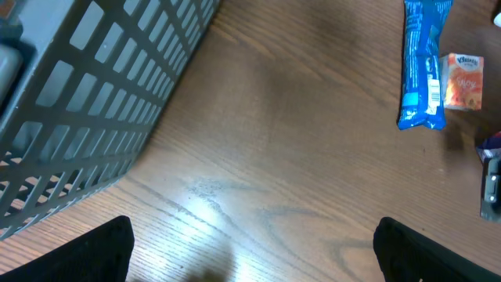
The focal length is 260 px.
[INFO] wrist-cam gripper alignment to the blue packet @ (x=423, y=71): 24 centimeters right, 1 centimeter up
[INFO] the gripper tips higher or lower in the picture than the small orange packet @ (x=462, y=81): lower
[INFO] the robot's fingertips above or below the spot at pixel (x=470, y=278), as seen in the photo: above
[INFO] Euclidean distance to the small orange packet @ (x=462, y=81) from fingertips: 41 centimeters
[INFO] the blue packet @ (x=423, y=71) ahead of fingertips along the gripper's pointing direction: 29 centimeters
